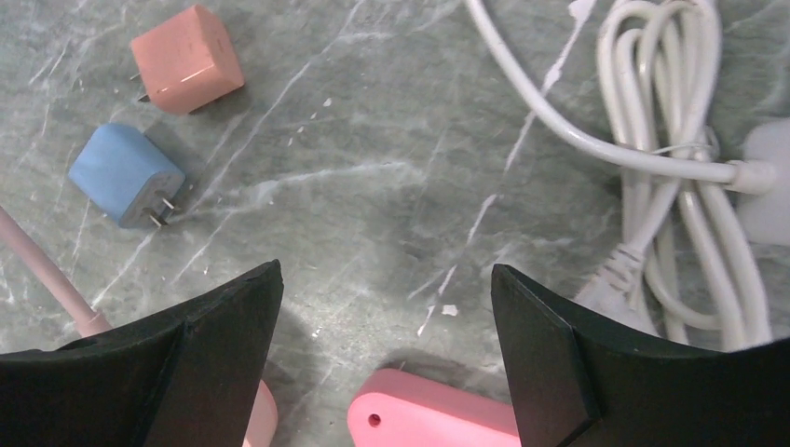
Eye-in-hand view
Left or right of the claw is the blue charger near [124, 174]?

Easy: left.

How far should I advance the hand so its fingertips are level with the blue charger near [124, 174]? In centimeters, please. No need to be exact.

7 cm or so.

